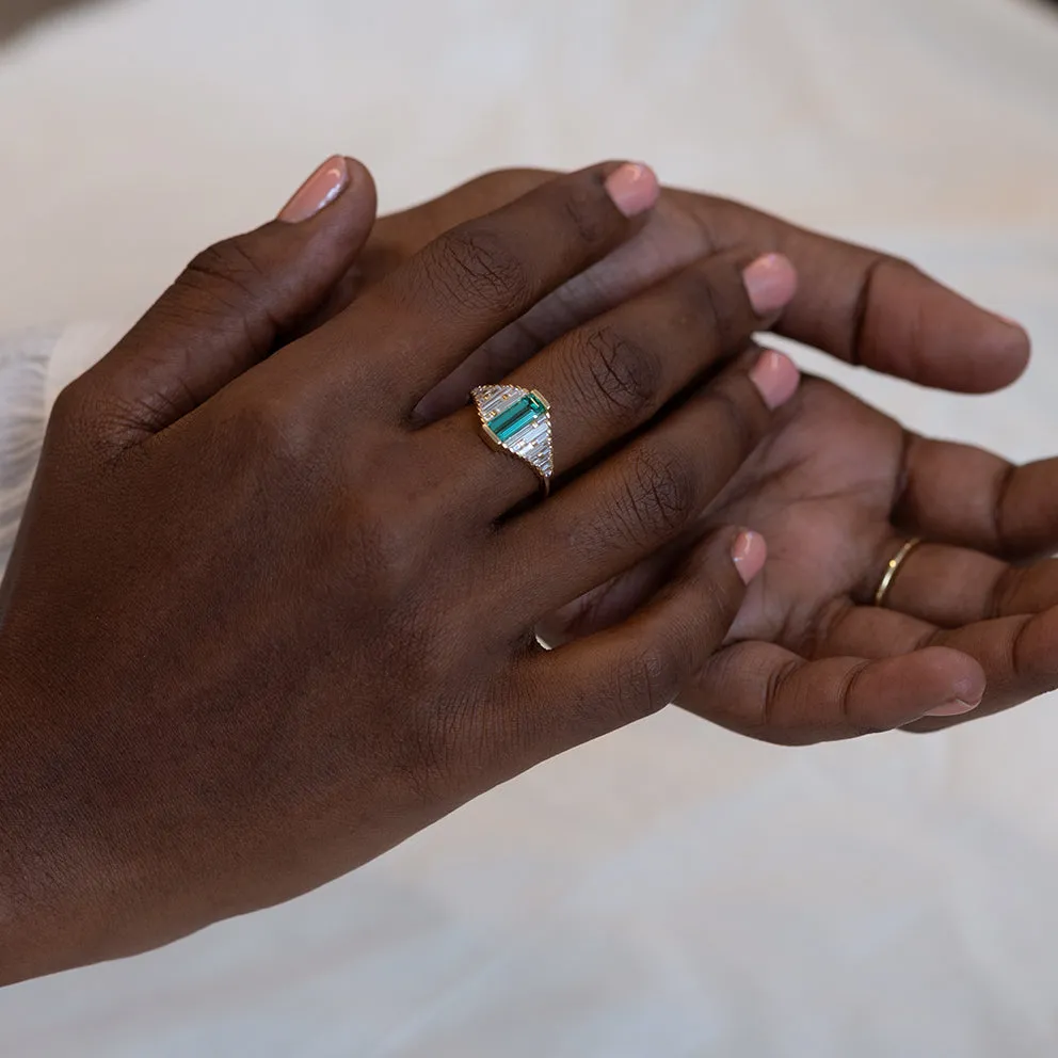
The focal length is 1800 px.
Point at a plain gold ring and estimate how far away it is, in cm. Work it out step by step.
Pixel: (895, 570)
Edge pixels: (875, 605), (914, 536)
Span in pixels = √((914 − 875)² + (605 − 536)²) = 79 px
Actual span ≈ 1.6 cm
Depth = focal length × actual span / span in pixels = 1800 × 1.6 / 79 = 36.5 cm
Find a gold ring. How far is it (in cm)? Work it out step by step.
Pixel: (517, 426)
Edge pixels: (486, 386), (554, 473)
Span in pixels = √((554 − 486)² + (473 − 386)²) = 110 px
Actual span ≈ 2.1 cm
Depth = focal length × actual span / span in pixels = 1800 × 2.1 / 110 = 34.4 cm
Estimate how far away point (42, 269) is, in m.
0.485
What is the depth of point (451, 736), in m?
0.330
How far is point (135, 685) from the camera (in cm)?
32.6
